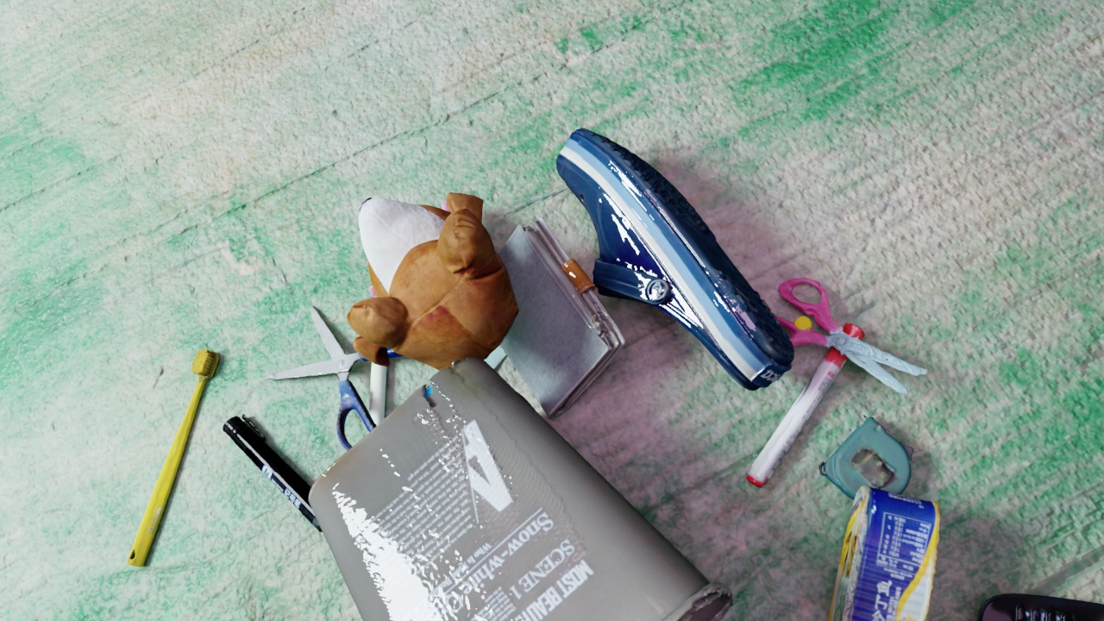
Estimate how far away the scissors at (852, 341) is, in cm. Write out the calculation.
Opposite edges: (778, 289), (907, 393)
True size across the view ≈ 12.6 cm
Size in the image = √((907 − 778)² + (393 − 289)²) = 166 px
Focal length ≈ 790 px
Depth = focal length × true size / size in the image = 790 × 12.6 / 166 = 60.0 cm
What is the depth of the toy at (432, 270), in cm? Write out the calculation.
Opposite edges: (448, 194), (448, 367)
True size across the view ≈ 13.2 cm
Size in the image = 367 − 194 = 173 px
Depth = focal length × true size / size in the image = 790 × 13.2 / 173 = 60.3 cm
